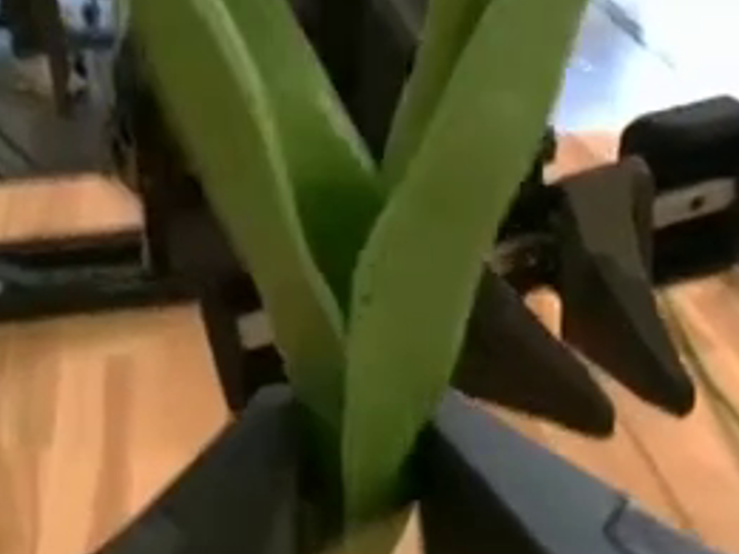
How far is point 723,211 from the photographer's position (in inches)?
12.17

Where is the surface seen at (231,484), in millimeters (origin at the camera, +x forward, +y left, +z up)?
(76, 12, -17)

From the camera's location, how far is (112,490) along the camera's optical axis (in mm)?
460

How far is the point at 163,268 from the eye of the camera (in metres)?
0.591

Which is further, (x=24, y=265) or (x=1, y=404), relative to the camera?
(x=24, y=265)

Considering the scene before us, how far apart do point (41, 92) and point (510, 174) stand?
2818 mm

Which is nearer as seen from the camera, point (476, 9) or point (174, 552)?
point (174, 552)

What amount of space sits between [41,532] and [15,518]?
0.017 metres

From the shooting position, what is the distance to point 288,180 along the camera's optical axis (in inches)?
3.91

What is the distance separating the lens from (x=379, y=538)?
0.341ft

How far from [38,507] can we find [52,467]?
0.087 feet

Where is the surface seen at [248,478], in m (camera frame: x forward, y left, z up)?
(0.078, 0.010, -0.017)

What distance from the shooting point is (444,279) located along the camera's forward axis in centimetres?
9.8

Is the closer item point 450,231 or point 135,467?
point 450,231

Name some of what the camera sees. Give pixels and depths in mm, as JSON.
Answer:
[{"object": "stem", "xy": [362, 441], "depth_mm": 99}]

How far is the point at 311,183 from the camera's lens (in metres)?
0.102

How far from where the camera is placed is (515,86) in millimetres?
94
